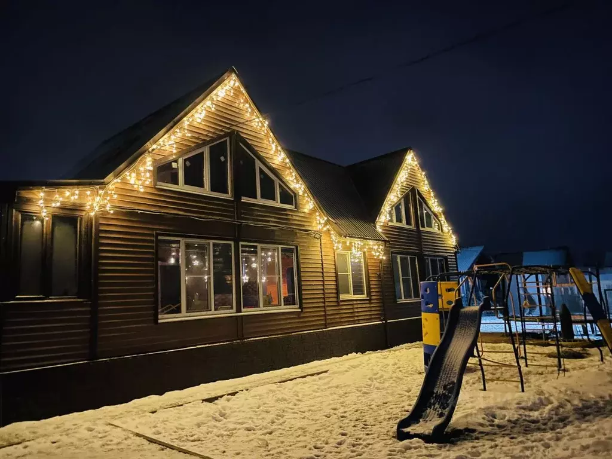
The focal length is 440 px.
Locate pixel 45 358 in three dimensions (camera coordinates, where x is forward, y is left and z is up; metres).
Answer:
(8.12, 4.77, -2.36)

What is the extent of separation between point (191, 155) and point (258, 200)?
91.5 inches

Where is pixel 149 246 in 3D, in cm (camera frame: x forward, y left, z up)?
(998, 352, -38)

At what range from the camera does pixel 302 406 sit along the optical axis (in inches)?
326

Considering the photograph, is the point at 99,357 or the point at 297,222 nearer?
the point at 99,357

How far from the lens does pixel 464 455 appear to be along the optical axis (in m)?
5.30

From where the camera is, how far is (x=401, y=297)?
58.6 ft

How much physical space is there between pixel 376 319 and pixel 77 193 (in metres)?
10.8

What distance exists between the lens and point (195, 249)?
36.4 feet

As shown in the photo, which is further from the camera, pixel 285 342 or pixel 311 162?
pixel 311 162

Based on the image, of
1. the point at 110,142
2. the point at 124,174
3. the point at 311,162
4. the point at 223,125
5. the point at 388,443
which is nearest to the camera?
the point at 388,443

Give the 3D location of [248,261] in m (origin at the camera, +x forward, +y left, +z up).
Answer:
(12.32, 1.58, -0.89)

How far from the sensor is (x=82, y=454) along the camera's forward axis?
6.02 metres

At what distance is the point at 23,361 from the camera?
7.86 m

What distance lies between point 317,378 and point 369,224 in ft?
25.4

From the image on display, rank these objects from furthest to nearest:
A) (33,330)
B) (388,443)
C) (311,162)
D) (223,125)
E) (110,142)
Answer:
(311,162)
(110,142)
(223,125)
(33,330)
(388,443)

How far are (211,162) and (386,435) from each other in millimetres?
8149

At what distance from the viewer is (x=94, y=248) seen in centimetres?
901

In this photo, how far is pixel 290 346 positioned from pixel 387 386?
3734 mm

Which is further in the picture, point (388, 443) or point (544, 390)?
point (544, 390)

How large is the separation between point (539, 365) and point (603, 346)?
4.30 m

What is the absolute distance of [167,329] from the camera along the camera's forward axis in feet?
32.8

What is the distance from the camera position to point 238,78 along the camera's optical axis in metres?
12.4
